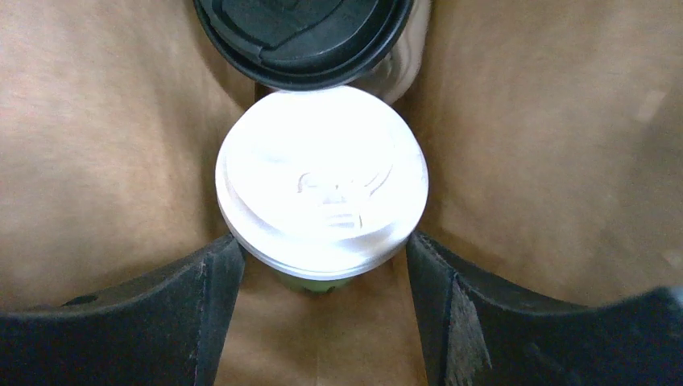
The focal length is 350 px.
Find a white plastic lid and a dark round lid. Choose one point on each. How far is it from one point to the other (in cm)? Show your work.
White plastic lid: pixel (320, 166), depth ≈ 13.8 cm
Dark round lid: pixel (302, 44), depth ≈ 13.1 cm
Offset across the image ≈ 4.6 cm
Depth offset = 13.8 − 13.1 = 0.7 cm
Distance = √(offset across the image² + depth offset²) = √(4.6² + 0.7²) = 4.7 cm
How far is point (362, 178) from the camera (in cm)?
13.6
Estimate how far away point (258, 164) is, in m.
0.136
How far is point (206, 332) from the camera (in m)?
0.107
